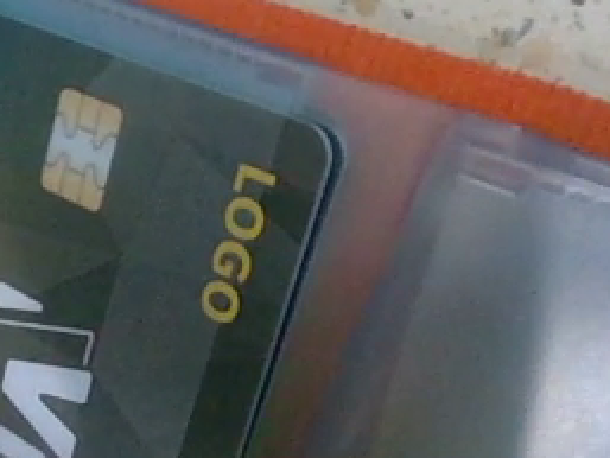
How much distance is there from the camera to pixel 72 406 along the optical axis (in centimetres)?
10.3

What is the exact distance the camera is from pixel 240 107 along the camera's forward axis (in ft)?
0.30

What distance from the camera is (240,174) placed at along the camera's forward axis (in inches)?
3.60

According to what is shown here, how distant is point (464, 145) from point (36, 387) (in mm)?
56

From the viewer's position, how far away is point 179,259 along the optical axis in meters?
0.10

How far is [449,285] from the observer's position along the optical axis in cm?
8.4

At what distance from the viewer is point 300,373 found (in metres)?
0.09

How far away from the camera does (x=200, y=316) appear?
0.10m

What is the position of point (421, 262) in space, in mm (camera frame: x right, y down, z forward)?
(10, 3, 85)

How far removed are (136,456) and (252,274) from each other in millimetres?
25

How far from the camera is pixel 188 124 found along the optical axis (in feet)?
0.31

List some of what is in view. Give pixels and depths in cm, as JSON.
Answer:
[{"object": "black credit card", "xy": [105, 347], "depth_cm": 10.0}, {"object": "card holder", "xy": [509, 98], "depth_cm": 8.3}]

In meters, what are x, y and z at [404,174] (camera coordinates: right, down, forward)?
(0.009, -0.005, 0.085)

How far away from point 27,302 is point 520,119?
5.8 centimetres

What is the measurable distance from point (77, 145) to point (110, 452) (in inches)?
1.34
